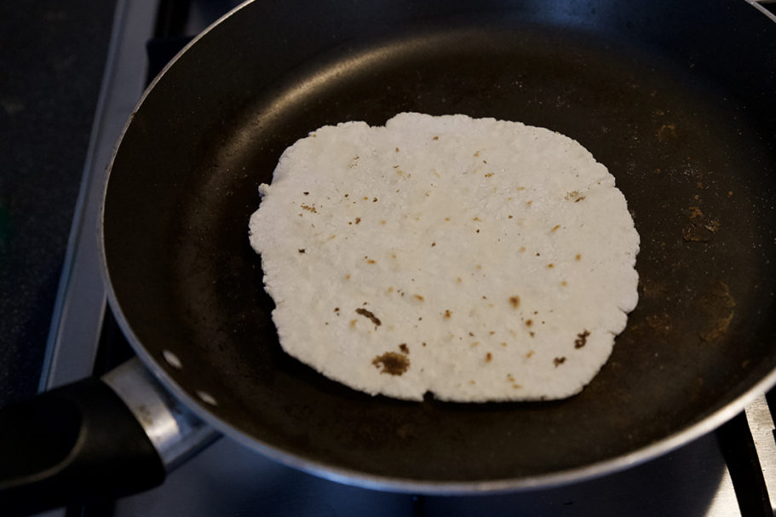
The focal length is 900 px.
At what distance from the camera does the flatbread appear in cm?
about 32.4 cm

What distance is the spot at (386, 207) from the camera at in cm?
about 33.7 cm

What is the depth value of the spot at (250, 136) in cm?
about 37.2 cm

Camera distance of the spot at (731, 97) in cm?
about 37.0 cm

